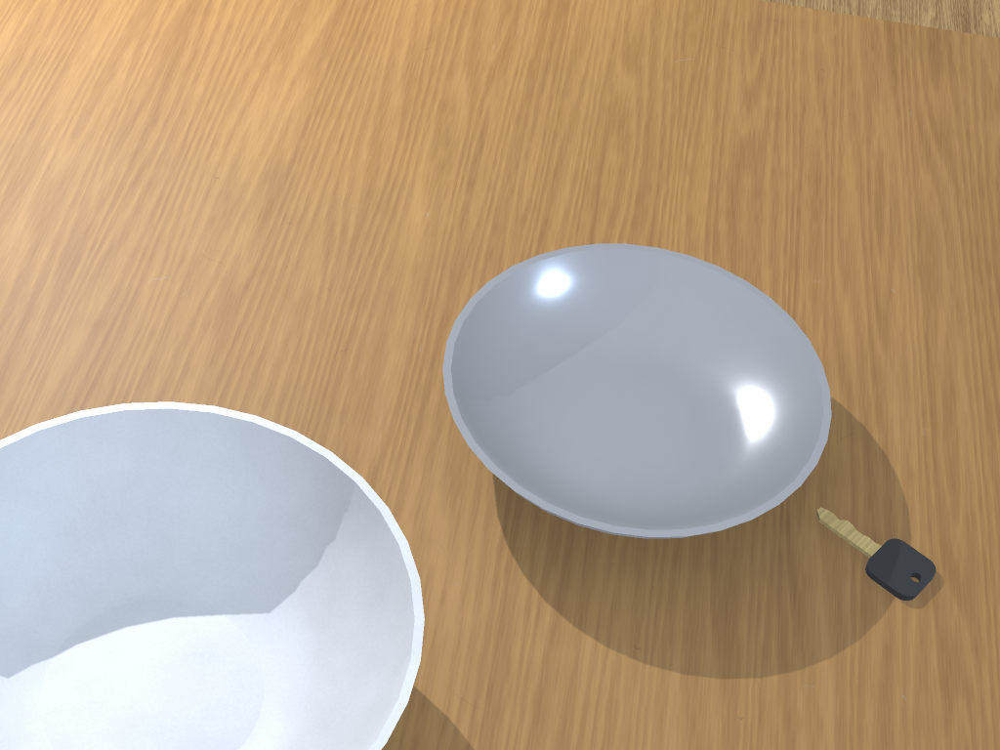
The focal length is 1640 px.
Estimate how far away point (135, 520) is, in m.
0.547
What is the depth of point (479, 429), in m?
0.583
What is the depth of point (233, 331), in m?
0.629
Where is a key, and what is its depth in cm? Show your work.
Location: (886, 559)
Edges: (817, 510), (924, 586)
Size in pixels = √((924 − 817)² + (586 − 510)²) = 131 px
Real size ≈ 4.6 cm
Depth = focal length × real size / size in pixels = 1640 × 4.6 / 131 = 57.6 cm
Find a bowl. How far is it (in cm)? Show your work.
Location: (637, 391)
Edges: (446, 343), (827, 439)
Size in pixels = √((827 − 446)² + (439 − 343)²) = 393 px
Real size ≈ 14.0 cm
Depth = focal length × real size / size in pixels = 1640 × 14.0 / 393 = 58.4 cm
